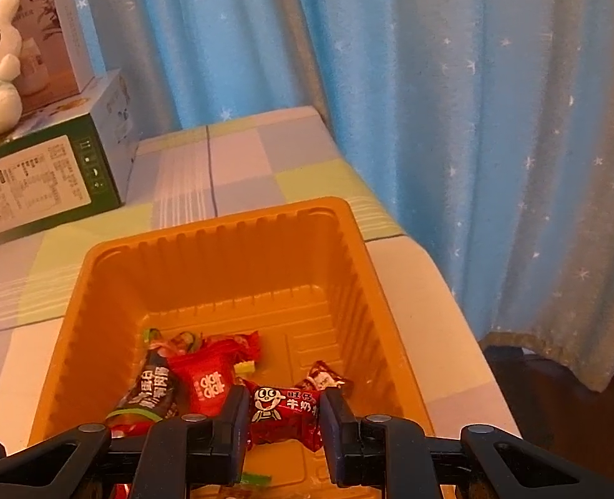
> Camera-to-surface at (80, 355) range? Report lengths in inches. Return JSON.
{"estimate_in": 11.1}
> Out of the surface at (474, 285) and the surface at (445, 211), which is closer in? Return JSON.
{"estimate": "surface at (445, 211)"}
> distance from camera to the surface at (540, 349)? Report lengths in inches. Return JSON.
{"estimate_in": 44.6}
> Let me know whether the surface at (461, 335) is farther from the camera than 7 inches. Return JSON.
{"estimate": true}
> Quick one: depth of the surface at (72, 203)? Report lengths in inches. Return JSON.
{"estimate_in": 20.4}
> How far from the camera would you say the surface at (576, 476) is? Report lengths in inches. Return JSON.
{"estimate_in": 2.5}
> Find the distance between the surface at (474, 285) and the surface at (576, 476). Report lengths in inches. Return JSON.
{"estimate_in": 40.1}
